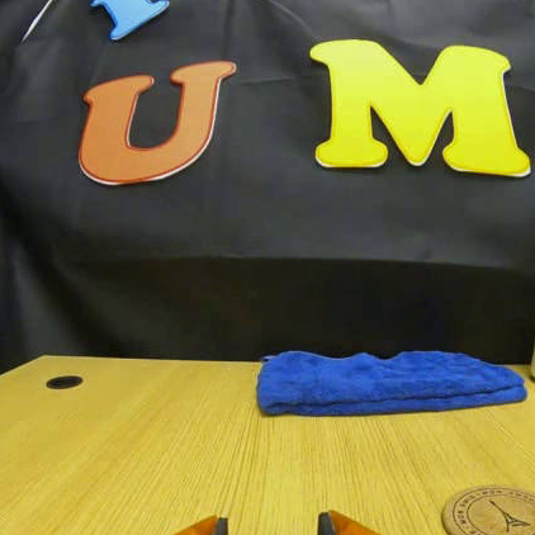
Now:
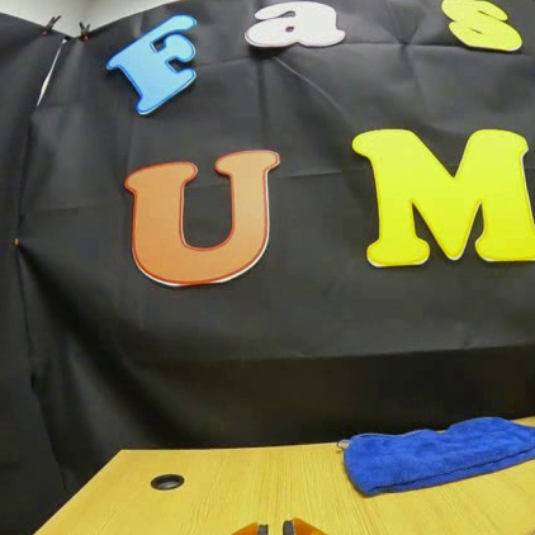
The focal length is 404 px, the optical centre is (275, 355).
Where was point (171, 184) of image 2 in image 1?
[126, 94]
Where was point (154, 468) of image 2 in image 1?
[60, 370]
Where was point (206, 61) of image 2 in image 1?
out of view
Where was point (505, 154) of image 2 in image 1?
[482, 68]
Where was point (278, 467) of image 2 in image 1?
[186, 376]
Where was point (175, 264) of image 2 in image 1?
[115, 163]
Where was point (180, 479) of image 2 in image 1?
[78, 381]
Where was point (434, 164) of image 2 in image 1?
[399, 71]
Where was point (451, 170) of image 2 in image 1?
[419, 78]
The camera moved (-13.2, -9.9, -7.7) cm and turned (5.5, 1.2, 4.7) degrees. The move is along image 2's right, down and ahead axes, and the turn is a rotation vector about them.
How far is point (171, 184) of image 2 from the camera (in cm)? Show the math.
Same point in image 1: (126, 94)
Lens distortion: too large to triangulate
Estimated depth ≈ 68.7 cm
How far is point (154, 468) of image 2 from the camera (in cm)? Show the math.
Same point in image 1: (60, 370)
Lens distortion: too large to triangulate
Estimated depth ≈ 62.6 cm
